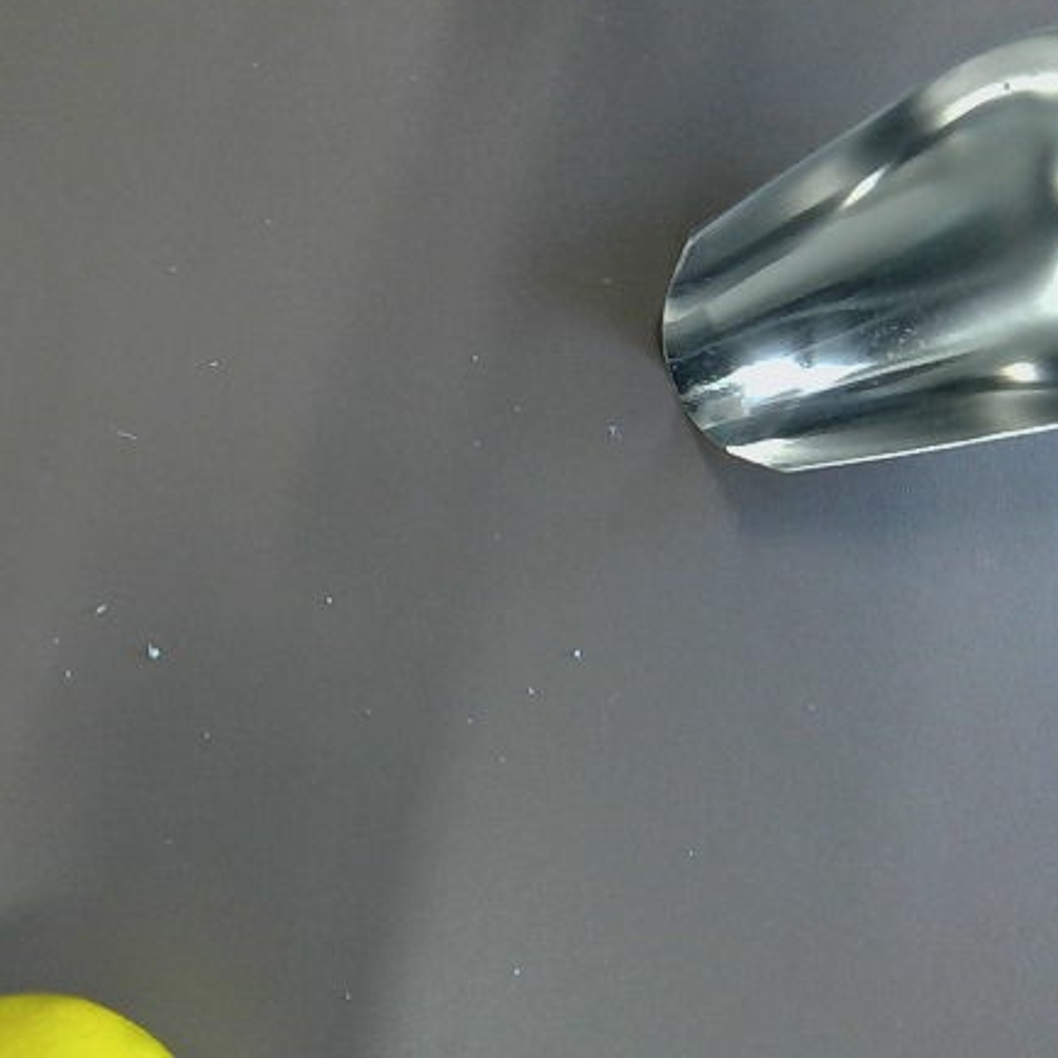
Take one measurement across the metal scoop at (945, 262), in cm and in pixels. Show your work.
Physical size ≈ 9.4 cm
Edge pixels: (915, 93), (977, 439)
Size in the image = √((977 - 915)² + (439 - 93)²) = 352 px
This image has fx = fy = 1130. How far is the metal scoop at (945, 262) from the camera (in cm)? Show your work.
Depth = focal length · physical size / size in the image = 1130 · 9.4 / 352 = 30.2 cm
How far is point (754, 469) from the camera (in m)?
0.32
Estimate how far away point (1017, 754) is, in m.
0.31
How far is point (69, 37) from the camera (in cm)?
33.6
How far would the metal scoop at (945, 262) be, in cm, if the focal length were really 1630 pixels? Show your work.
Depth = focal length · physical size / size in the image = 1630 · 9.4 / 352 = 43.5 cm
